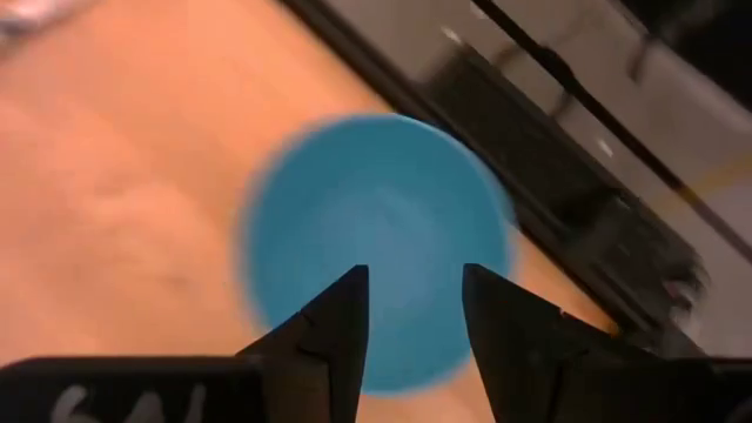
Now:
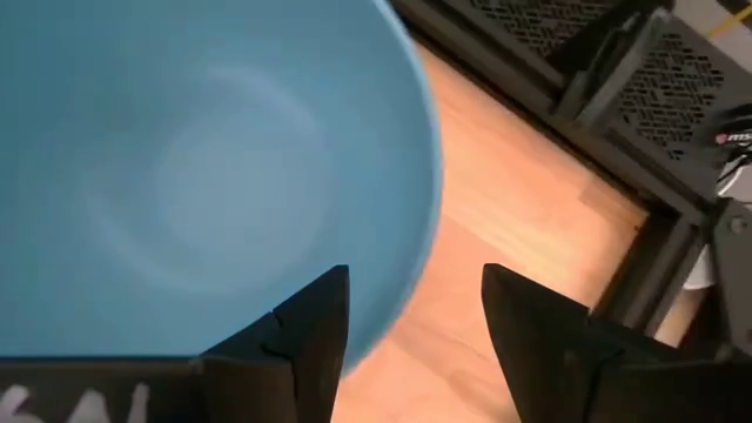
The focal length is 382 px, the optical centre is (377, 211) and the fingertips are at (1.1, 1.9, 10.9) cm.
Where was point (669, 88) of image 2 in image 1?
[634, 247]
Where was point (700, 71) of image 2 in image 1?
[653, 238]
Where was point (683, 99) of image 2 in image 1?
[643, 255]
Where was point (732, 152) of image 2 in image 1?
[675, 300]
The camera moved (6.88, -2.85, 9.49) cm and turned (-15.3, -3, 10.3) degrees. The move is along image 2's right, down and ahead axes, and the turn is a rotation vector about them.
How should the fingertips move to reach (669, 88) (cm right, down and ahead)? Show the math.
Same point in image 1: (634, 247)
Lens distortion: small
Without the rotation = (634, 247) rotated by (15.3, 3, -10.3) degrees = (665, 92)
Shift in x = 665 - 669 = -4 px, too small to triangulate
Estimated depth ~ 19.4 cm
Right of the camera ~ 15.0 cm
Down from the camera ~ -6.3 cm
Offset = (right, down, depth) - fingertips = (15.0, -6.3, 19.4) - (1.1, 1.9, 10.9) = (13.9, -8.2, 8.5) cm
Between the fingers? no
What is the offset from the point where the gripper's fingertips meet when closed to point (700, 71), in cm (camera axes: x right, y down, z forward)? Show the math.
Same point in image 1: (653, 238)
Lens distortion: small, but the shift is too small to rely on once the turn is undone
Estimated depth ~ 19.6 cm
Right of the camera ~ 16.8 cm
Down from the camera ~ -7.3 cm
Offset = (right, down, depth) - fingertips = (16.8, -7.3, 19.6) - (1.1, 1.9, 10.9) = (15.7, -9.2, 8.7) cm
Between the fingers? no
